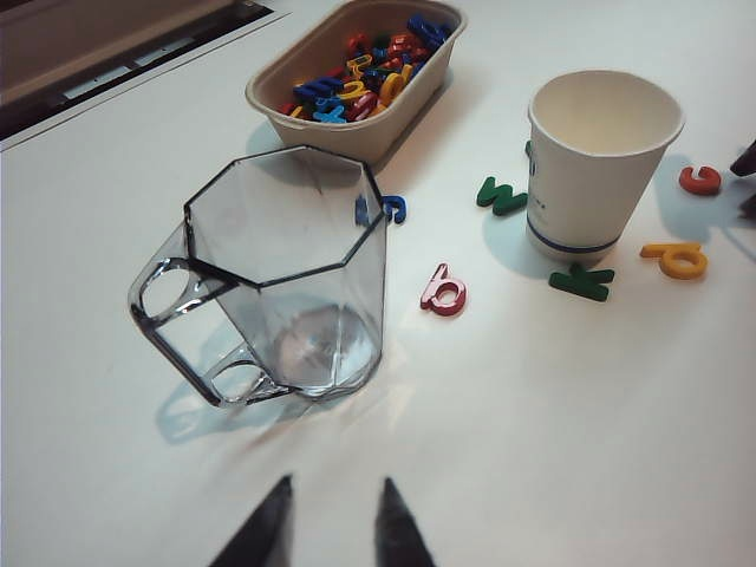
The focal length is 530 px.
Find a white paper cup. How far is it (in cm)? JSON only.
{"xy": [605, 124], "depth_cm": 29.9}
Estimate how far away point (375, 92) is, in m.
0.402
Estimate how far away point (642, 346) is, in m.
0.276
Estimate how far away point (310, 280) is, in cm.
19.0
